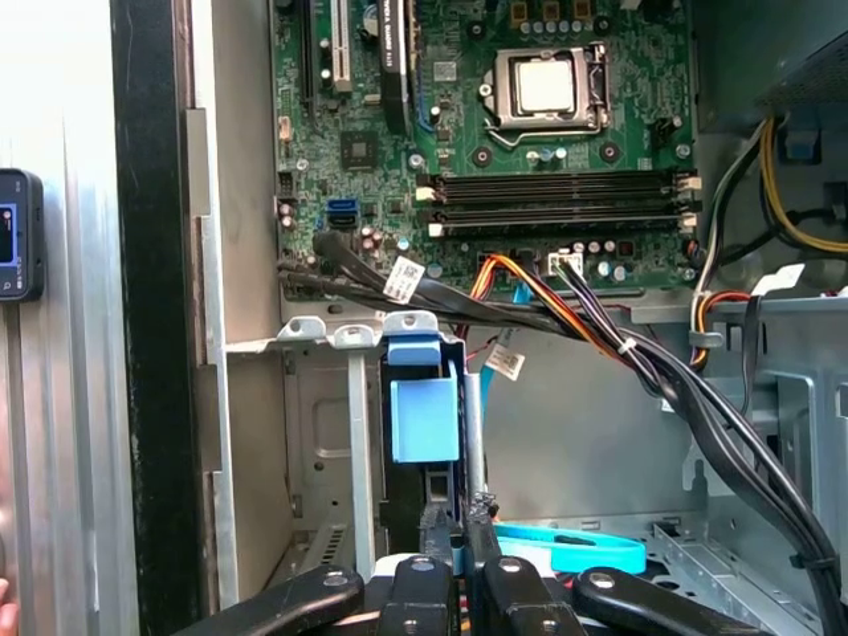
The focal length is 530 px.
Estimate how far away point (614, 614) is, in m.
0.099
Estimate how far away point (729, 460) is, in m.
0.205
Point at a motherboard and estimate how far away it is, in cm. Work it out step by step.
Location: (455, 131)
Edges: (277, 146), (692, 146)
Apparent size = 692 − 277 = 415 px
Real size ≈ 24.3 cm
Depth = focal length × real size / apparent size = 530 × 24.3 / 415 = 31.0 cm
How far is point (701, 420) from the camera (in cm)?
21.8
